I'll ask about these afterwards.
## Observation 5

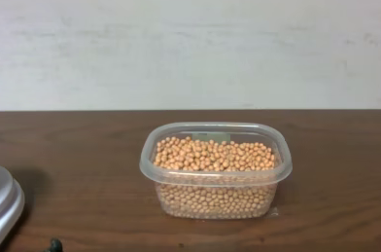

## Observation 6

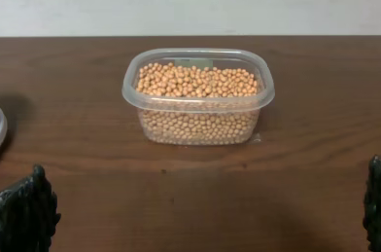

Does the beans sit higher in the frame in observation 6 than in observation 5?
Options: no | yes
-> yes
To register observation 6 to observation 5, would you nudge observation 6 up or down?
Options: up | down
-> down
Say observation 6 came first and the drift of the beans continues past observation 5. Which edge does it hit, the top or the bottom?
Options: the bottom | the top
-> the bottom
